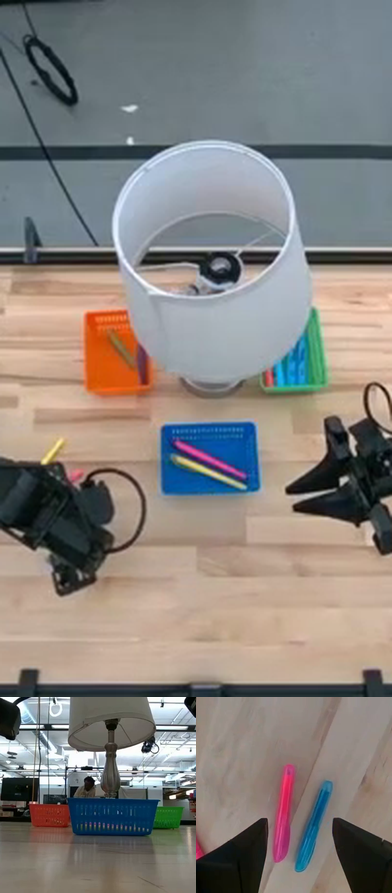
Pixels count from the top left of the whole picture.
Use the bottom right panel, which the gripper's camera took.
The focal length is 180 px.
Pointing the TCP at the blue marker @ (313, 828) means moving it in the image down.
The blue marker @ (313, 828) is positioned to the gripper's right.
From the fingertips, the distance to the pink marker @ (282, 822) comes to 4.7 cm.
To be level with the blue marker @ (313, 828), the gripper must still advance 4.3 cm.
